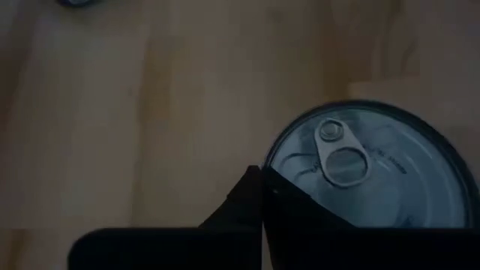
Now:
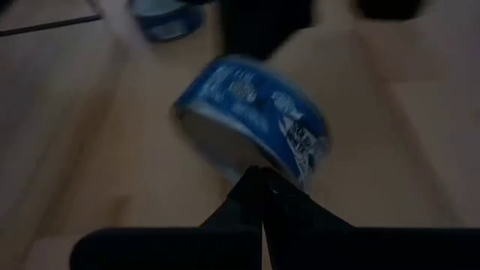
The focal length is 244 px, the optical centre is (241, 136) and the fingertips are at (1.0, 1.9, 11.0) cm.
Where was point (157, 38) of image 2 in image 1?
[68, 3]
